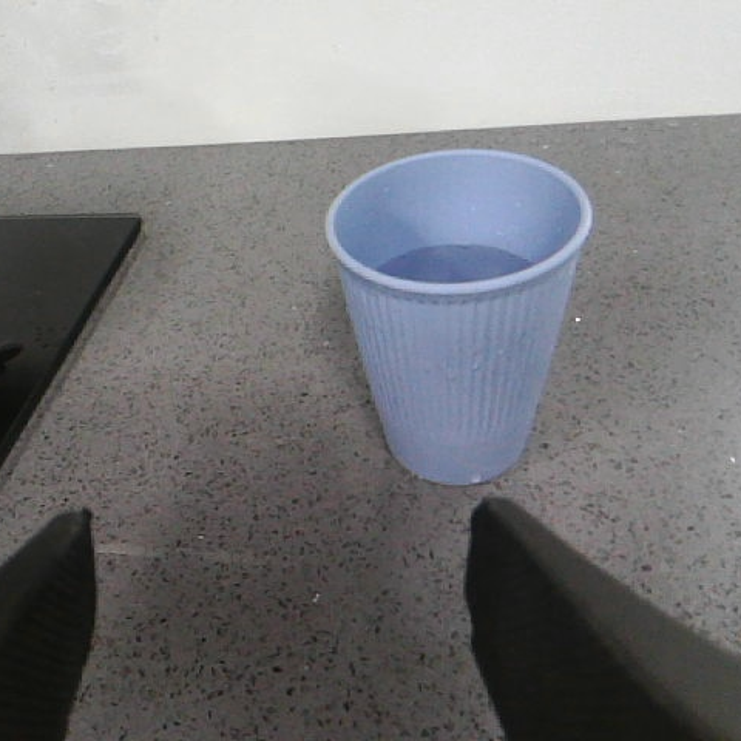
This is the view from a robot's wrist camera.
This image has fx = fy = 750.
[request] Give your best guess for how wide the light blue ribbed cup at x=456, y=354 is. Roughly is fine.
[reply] Approx. 7 cm.
